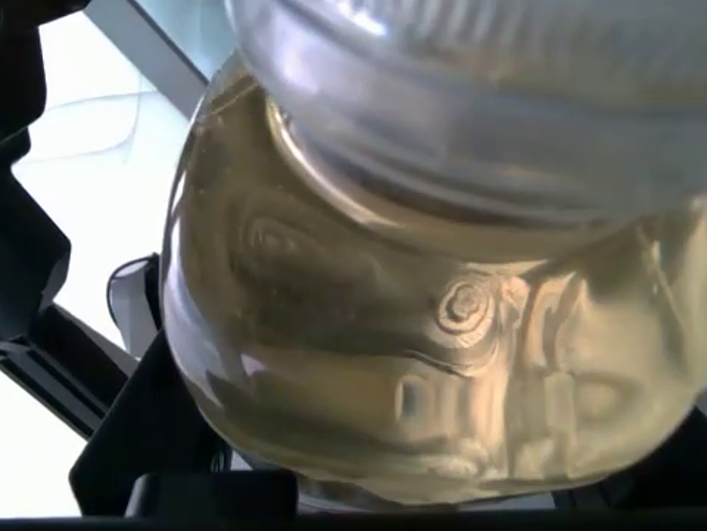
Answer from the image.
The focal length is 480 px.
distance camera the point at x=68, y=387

I'd estimate 0.260m.

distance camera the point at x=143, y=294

I'd estimate 0.676m.

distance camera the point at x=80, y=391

I'd estimate 0.261m.

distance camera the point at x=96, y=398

I'd estimate 0.265m.

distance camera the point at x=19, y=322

I'd estimate 0.230m.

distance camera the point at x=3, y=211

I'd estimate 0.212m.

